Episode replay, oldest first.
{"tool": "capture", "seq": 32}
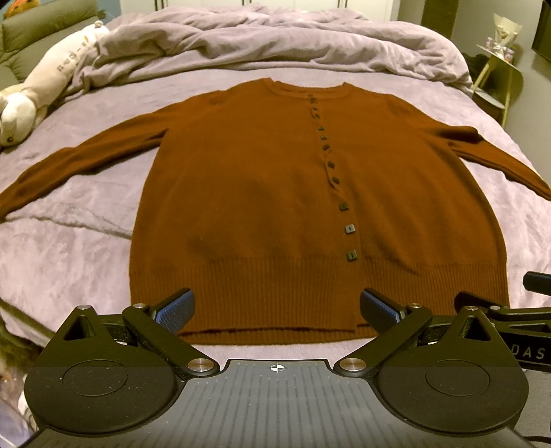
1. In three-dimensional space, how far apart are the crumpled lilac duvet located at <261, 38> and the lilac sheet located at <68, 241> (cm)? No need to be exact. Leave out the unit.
68
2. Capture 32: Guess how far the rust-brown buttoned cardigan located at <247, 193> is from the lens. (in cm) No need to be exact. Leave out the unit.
29
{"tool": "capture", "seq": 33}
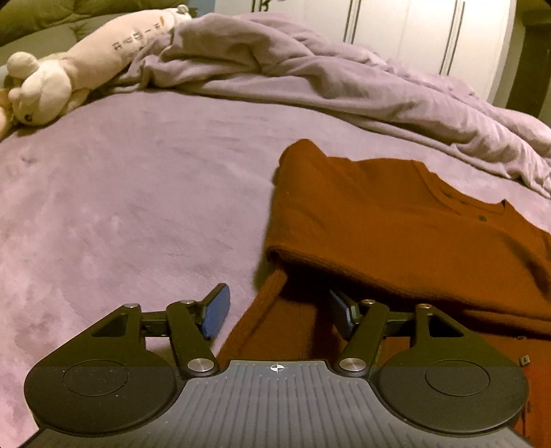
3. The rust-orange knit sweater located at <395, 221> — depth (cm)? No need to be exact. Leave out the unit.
21
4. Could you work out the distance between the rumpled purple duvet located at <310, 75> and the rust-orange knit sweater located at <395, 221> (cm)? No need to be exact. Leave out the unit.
40
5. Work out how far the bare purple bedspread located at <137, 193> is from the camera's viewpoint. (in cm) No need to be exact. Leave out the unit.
23
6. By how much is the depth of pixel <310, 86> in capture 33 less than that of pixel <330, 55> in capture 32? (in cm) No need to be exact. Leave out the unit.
14
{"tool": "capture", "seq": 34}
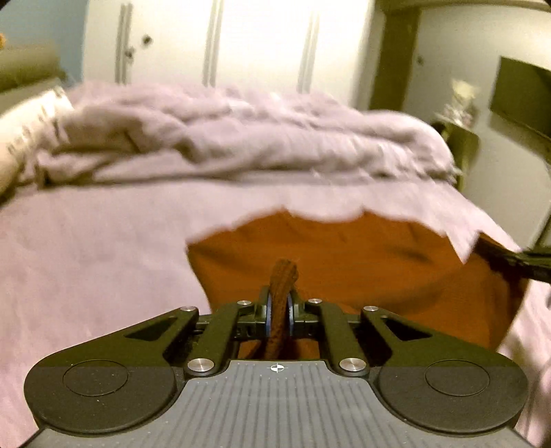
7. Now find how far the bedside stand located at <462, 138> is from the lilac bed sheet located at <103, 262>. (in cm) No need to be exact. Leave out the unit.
276
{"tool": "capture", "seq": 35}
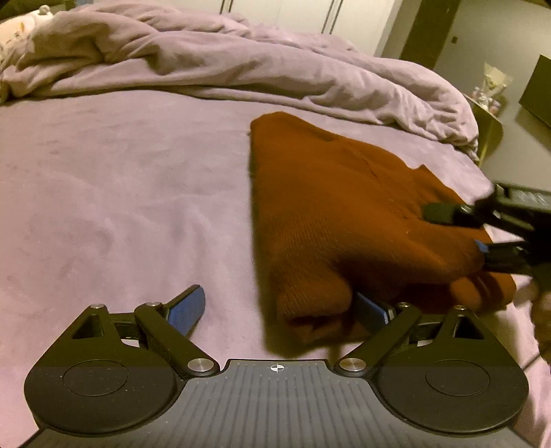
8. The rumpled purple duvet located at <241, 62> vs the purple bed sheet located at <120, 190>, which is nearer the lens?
purple bed sheet
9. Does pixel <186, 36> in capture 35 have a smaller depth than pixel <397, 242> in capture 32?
nope
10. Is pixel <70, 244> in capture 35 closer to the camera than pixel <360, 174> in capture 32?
yep
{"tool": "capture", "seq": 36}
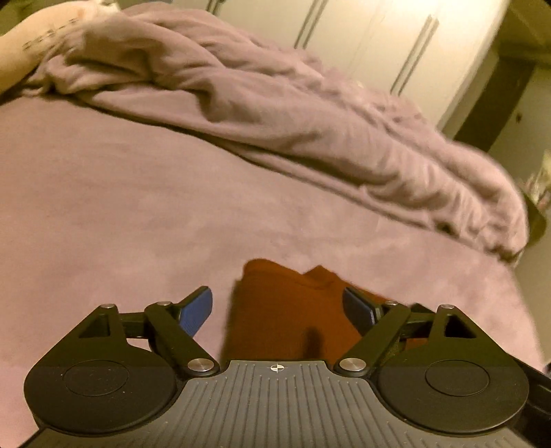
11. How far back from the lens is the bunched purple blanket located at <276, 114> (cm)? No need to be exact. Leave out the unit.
39
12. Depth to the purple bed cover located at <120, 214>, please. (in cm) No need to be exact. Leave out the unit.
24
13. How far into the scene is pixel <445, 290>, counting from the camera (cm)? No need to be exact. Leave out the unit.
34
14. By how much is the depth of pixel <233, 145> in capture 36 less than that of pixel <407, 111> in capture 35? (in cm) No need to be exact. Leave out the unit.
13
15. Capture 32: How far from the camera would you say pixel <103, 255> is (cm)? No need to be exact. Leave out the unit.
25
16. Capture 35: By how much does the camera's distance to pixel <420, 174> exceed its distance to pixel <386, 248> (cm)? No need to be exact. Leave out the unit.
23
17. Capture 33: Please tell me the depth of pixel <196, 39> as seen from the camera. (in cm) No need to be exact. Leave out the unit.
44
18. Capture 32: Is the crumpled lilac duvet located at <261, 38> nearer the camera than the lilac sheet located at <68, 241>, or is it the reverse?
lilac sheet
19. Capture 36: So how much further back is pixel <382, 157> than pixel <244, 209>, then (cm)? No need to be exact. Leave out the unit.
10
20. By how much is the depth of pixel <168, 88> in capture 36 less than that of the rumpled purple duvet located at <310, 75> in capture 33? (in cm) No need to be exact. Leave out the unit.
6
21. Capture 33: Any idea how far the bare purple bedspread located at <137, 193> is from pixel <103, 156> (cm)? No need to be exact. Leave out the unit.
12
